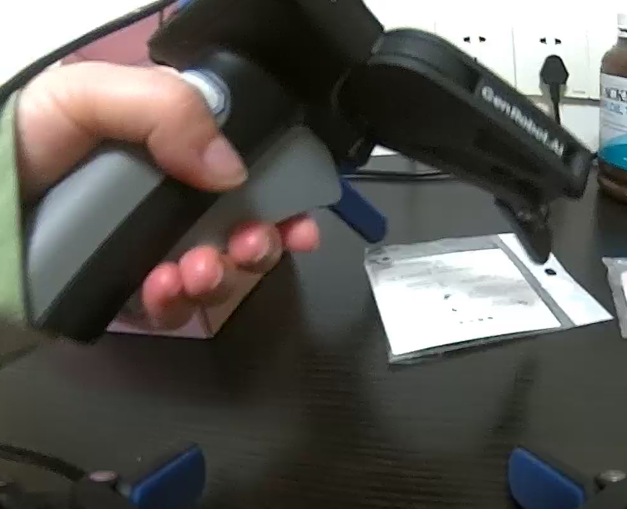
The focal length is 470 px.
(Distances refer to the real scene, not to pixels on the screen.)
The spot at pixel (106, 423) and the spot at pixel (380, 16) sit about 19 inches from each other.
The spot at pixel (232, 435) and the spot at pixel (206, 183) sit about 4 inches from each other.
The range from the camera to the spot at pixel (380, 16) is 19 inches.
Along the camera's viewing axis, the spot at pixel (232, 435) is 7 inches out.
